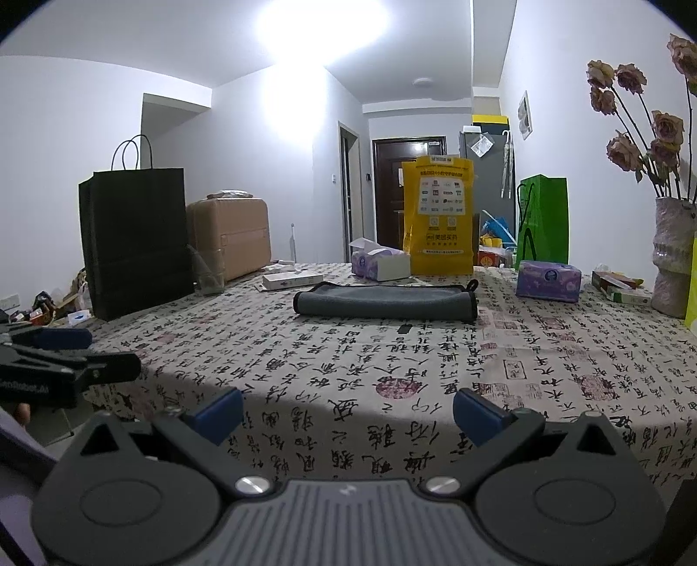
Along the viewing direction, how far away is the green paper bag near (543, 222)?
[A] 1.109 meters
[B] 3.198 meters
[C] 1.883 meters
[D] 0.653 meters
D
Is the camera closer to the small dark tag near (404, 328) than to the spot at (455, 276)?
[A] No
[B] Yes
B
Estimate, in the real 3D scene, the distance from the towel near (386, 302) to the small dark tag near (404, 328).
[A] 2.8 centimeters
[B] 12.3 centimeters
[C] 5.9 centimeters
C
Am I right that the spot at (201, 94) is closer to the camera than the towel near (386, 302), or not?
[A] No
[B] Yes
A
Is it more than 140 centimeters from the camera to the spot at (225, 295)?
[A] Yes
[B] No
B
